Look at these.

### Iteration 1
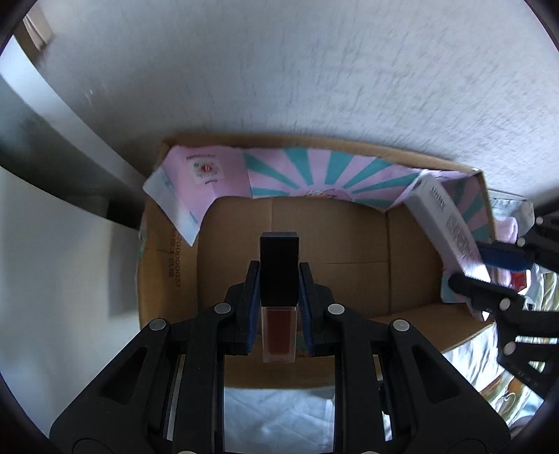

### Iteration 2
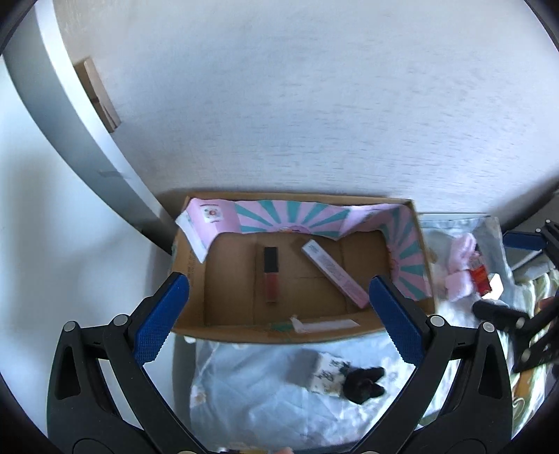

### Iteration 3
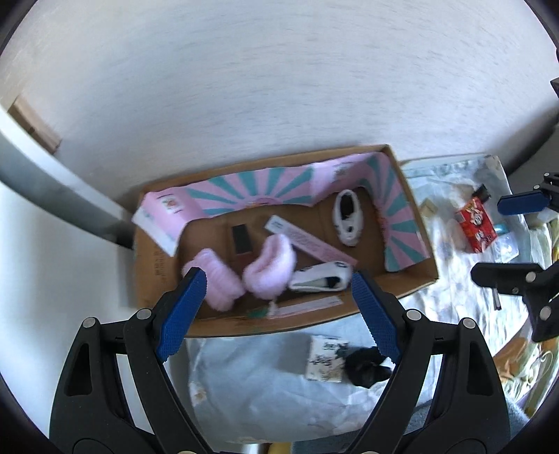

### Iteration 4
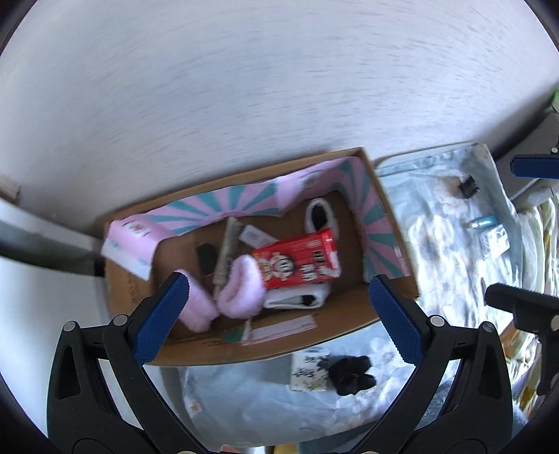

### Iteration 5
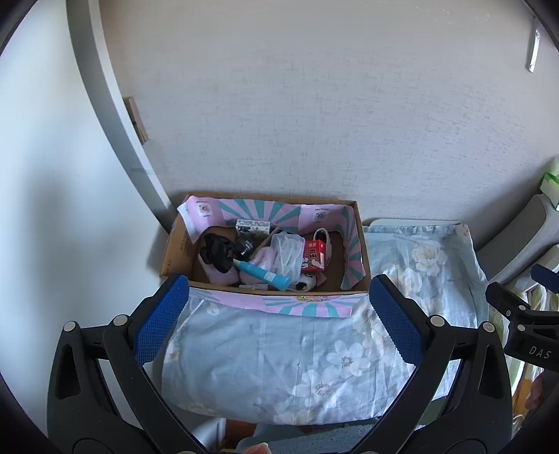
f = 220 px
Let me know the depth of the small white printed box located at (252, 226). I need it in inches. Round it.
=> 16 in
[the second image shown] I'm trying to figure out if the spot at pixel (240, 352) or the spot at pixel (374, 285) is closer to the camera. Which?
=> the spot at pixel (374, 285)
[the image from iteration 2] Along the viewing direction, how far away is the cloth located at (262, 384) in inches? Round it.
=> 10 in
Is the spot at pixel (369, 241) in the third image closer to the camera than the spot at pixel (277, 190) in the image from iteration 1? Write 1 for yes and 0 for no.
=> 0
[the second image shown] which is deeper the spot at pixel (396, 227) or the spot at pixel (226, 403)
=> the spot at pixel (396, 227)
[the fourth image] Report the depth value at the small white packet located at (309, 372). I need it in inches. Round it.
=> 10 in
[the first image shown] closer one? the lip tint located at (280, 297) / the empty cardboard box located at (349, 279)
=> the lip tint
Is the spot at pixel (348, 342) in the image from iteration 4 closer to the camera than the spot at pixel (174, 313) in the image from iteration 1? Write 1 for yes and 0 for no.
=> 0
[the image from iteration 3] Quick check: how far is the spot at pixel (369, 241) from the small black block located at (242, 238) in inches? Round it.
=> 8 in
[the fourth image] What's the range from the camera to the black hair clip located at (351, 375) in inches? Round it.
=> 9 in
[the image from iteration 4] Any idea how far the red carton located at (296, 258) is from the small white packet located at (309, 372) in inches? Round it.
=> 7 in
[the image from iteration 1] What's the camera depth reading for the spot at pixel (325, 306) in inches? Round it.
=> 3 in
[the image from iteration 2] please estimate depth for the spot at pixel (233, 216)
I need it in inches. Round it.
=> 13 in
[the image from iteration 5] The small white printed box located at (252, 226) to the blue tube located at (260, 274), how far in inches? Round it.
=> 4 in
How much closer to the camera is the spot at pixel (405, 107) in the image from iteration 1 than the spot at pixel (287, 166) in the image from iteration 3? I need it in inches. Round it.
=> 5 in
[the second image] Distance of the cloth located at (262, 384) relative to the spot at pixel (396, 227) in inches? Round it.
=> 13 in
